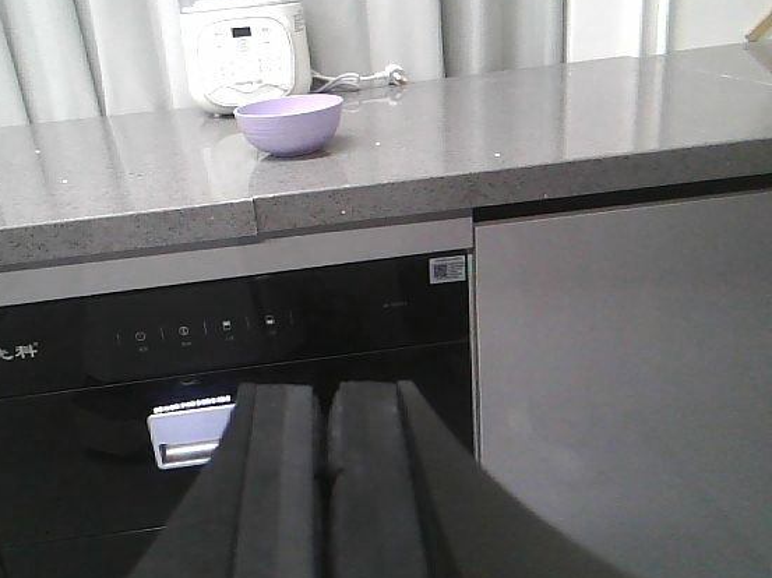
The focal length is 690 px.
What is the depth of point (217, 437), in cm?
79.3
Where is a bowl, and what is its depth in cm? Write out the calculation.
Location: (292, 124)
Edges: (243, 133), (340, 117)
Size in the image = √((340 − 243)² + (133 − 117)²) = 98 px
Actual size ≈ 11.6 cm
Distance = focal length × actual size / size in the image = 690 × 11.6 / 98 = 81.7 cm
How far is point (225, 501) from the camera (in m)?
0.083
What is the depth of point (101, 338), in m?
0.758
